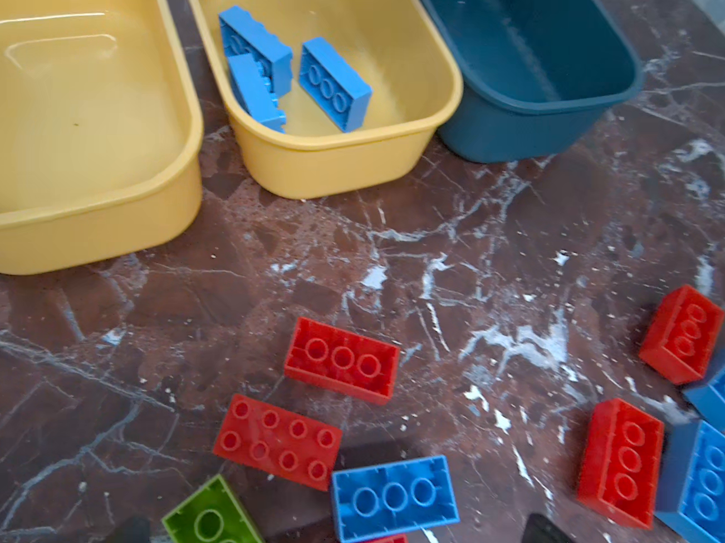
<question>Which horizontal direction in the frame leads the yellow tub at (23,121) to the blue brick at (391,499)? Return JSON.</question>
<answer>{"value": "right"}</answer>
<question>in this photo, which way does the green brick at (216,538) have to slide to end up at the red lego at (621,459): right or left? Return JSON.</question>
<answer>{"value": "right"}</answer>
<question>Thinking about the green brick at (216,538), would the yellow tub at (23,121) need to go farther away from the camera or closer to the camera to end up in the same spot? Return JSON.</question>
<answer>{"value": "closer"}</answer>
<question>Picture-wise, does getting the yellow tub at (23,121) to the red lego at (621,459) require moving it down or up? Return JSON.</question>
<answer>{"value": "down"}</answer>
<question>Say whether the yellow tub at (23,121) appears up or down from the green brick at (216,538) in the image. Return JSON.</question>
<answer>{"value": "up"}</answer>
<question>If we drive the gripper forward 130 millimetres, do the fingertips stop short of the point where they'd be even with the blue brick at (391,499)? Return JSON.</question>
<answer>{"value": false}</answer>
